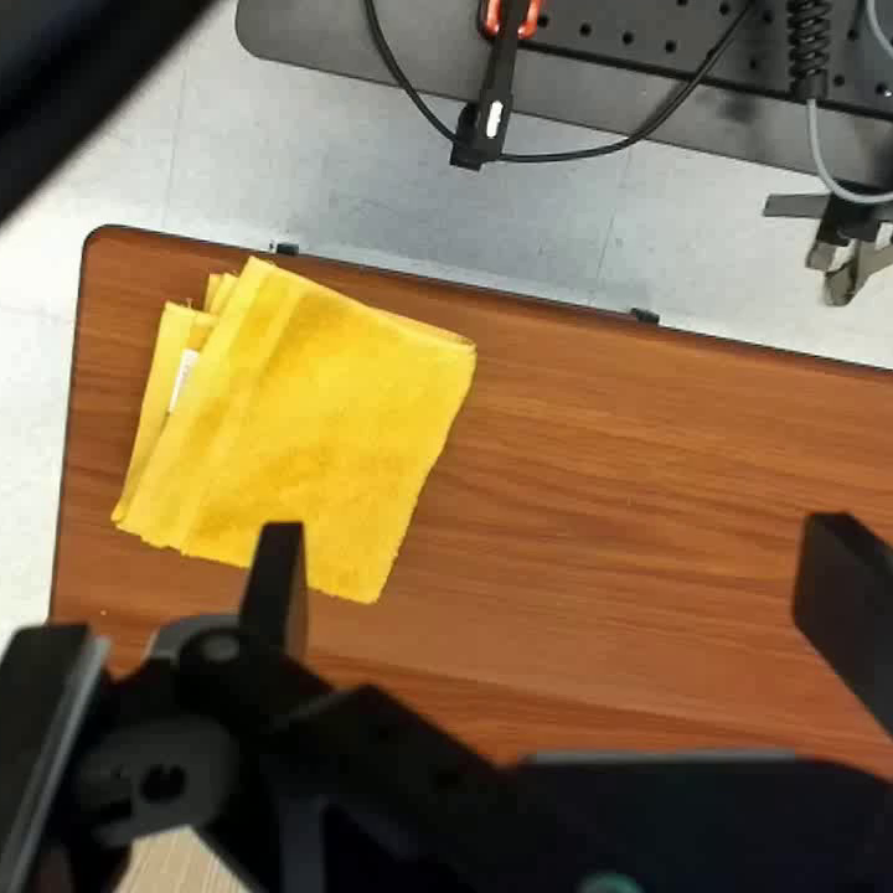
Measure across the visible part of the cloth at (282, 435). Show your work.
True size ≈ 17.3 cm
Opposite edges: (233, 565), (338, 292)
Size in the image = √((338 − 233)² + (565 − 292)²) = 292 px
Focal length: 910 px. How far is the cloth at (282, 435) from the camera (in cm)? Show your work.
Distance = focal length × true size ÷ size in the image = 910 × 17.3 ÷ 292 = 53.9 cm
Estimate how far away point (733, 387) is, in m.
0.538
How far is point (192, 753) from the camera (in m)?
0.103
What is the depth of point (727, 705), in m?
0.601
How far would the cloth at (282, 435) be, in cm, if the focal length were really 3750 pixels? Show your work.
Distance = focal length × true size ÷ size in the image = 3750 × 17.3 ÷ 292 = 222.2 cm
